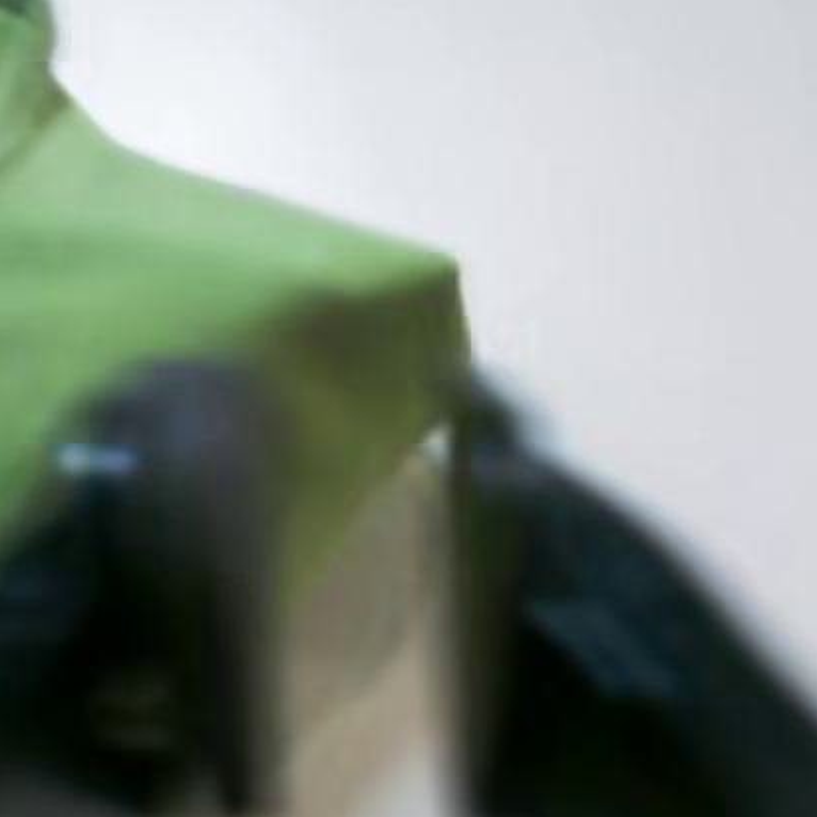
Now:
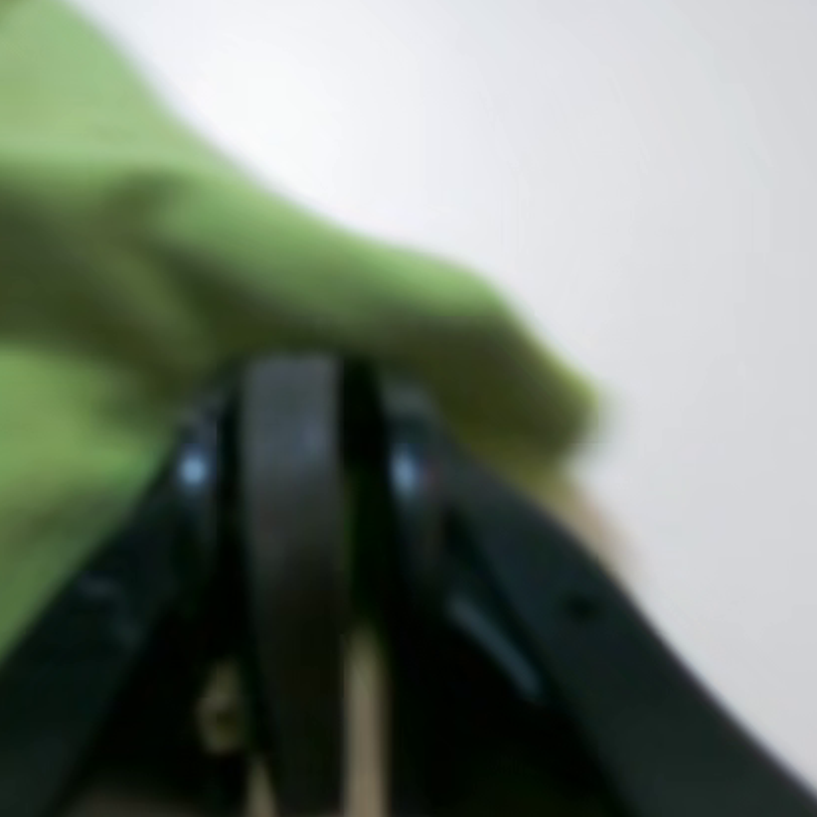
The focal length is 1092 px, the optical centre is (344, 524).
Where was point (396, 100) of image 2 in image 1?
[328, 169]
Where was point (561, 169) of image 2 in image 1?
[450, 219]
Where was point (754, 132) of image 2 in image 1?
[586, 192]
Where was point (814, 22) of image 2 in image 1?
[625, 116]
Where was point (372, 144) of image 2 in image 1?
[311, 200]
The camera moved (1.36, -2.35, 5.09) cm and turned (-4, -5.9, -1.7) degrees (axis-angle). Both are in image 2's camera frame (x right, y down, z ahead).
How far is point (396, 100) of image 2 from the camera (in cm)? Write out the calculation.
Match in image 1: (328, 169)
Lens distortion: small
Corrected for the turn = (328, 169) rotated by (4, 5.9, 1.7) degrees = (454, 82)
Shift in x = 454 - 396 = 58 px
Pixels from centre = 454 - 344 = 110 px
Depth = (focal length * move right - pixels from centre * move ahead) / shift = (1092 * 1.36 - 110 * 5.09) / 58 = (1485.12 - 559.9) / 58 = 925.22 / 58 = 16.0 cm
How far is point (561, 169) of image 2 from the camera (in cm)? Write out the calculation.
Match in image 1: (450, 219)
Lens distortion: small
Corrected for the turn = (450, 219) rotated by (4, 5.9, 1.7) degrees = (579, 134)
Shift in y = 134 - 169 = -35 px
Pixels from centre = 134 - 524 = -390 px
Depth = (focal length * move down - pixels from centre * move ahead) / shift = (1092 * (-2.35) - (-390) * 5.09) / (-35) = (-2566.2 - (-1985.1)) / (-35) = -581.1 / (-35) = 16.6 cm
